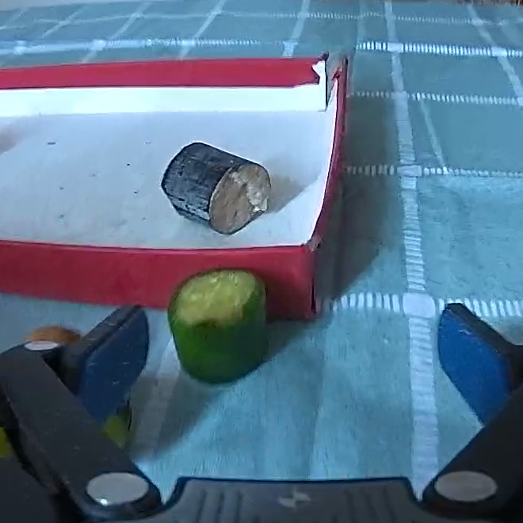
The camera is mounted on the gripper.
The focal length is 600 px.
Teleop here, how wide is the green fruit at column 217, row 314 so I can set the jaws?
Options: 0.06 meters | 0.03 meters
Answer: 0.03 meters
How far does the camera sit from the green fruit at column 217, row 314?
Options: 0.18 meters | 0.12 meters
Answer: 0.18 meters
